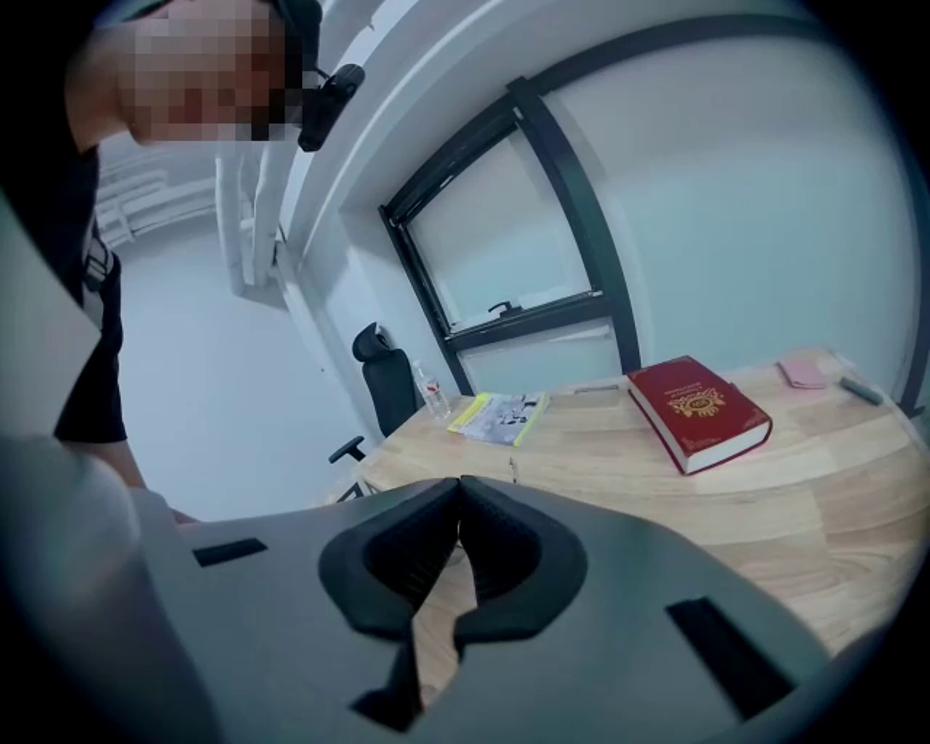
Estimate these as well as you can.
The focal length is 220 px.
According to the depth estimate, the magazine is 58.8 cm from the camera.
